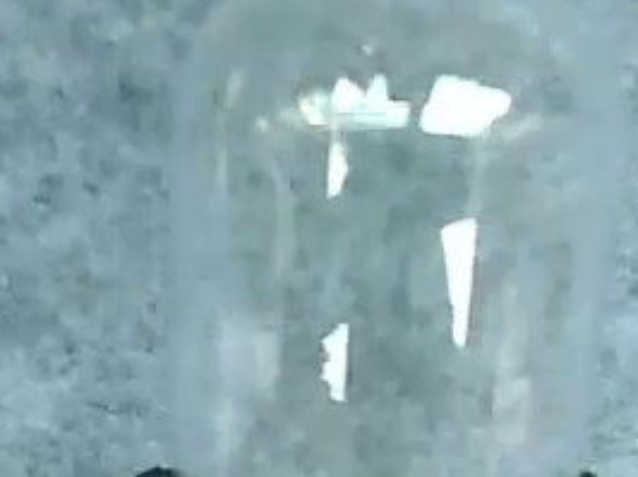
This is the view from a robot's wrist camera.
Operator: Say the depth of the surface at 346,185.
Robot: From where the picture was taken, the surface at 346,185 is about 11.9 cm away.
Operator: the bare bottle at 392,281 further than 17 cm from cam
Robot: no
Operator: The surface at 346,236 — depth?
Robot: The range from the camera to the surface at 346,236 is 12.0 cm.
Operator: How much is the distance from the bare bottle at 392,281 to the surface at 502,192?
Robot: The segment joining the bare bottle at 392,281 and the surface at 502,192 has a length of 1.6 cm.
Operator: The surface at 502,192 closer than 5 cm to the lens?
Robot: no
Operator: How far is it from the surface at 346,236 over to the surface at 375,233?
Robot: The estimated distance from the surface at 375,233 to the surface at 346,236 is 0.3 cm.
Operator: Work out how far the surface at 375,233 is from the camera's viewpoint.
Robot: The distance between the lens and the surface at 375,233 is 12.0 cm.
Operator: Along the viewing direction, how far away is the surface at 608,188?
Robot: The depth of the surface at 608,188 is 12.6 cm.
